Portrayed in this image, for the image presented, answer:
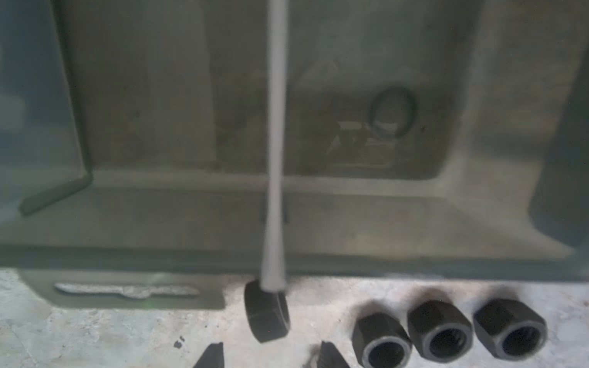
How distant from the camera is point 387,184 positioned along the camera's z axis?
0.098 m

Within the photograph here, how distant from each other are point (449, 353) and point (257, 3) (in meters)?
0.141

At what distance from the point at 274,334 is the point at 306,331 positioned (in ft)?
0.098

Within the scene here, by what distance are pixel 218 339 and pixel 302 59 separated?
0.112m

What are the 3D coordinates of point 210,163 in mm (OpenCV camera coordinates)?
(-30, -6, 90)

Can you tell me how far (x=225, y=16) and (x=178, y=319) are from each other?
0.111 metres

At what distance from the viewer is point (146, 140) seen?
86 millimetres

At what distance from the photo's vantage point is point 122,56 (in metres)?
0.080

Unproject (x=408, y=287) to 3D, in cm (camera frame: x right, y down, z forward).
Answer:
(4.8, 4.2, 11.1)

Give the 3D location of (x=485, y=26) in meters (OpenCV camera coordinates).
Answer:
(0.057, -0.044, 0.086)

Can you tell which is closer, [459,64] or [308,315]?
[459,64]

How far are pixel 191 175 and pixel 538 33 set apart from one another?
11.7 cm

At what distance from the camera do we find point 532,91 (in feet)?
0.303

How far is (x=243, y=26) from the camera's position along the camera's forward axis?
0.265ft

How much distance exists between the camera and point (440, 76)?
89mm

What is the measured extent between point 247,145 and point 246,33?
0.031 m

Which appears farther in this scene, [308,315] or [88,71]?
[308,315]

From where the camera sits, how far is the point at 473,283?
11.3 cm

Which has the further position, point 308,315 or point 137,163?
point 308,315

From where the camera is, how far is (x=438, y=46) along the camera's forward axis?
0.285 feet

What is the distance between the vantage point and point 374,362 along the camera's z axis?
108 mm
